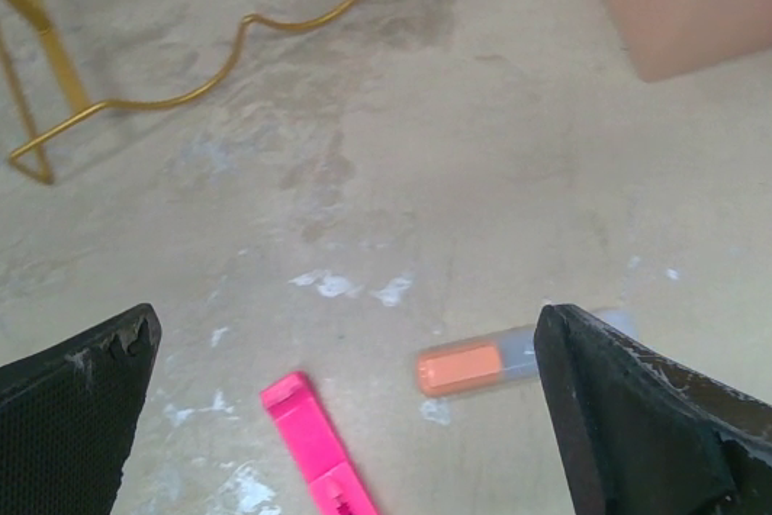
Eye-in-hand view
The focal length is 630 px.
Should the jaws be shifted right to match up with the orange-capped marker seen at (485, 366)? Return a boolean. true
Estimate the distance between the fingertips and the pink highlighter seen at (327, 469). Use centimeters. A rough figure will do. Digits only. 21
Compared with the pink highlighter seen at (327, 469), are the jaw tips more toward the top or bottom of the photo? top
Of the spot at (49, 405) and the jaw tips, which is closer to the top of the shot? the jaw tips
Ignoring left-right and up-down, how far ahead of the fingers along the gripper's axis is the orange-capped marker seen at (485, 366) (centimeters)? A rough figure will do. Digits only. 8
